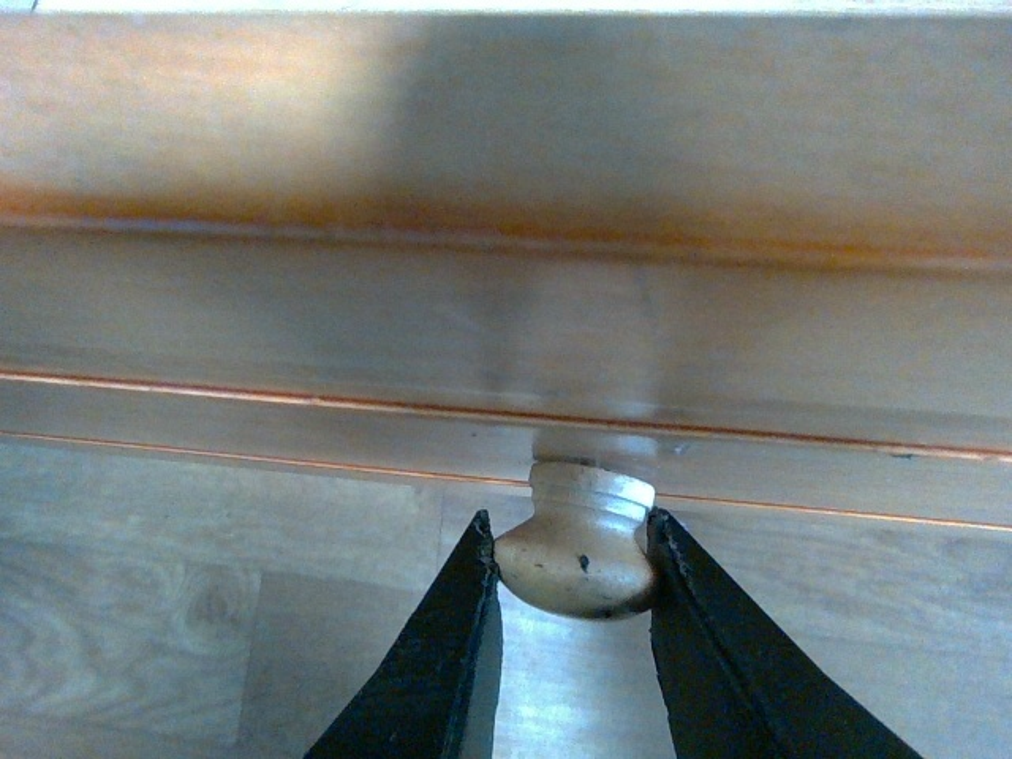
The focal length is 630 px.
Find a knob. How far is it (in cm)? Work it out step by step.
Location: (584, 509)
Edges: (570, 617), (587, 461)
Size in the image = √((587 − 570)² + (617 − 461)²) = 157 px
Physical size ≈ 2.1 cm
Depth = focal length × physical size ÷ size in the image = 630 × 2.1 ÷ 157 = 8.4 cm
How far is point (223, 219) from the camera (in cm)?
4.9
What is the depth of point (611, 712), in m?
0.393
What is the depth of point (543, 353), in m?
0.064
